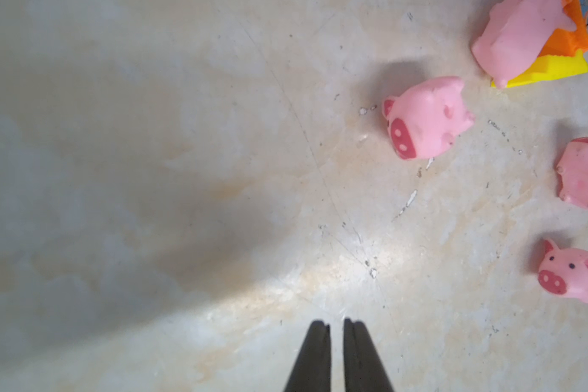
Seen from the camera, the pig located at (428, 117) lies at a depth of 0.119 metres.
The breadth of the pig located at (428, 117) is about 0.038 metres.
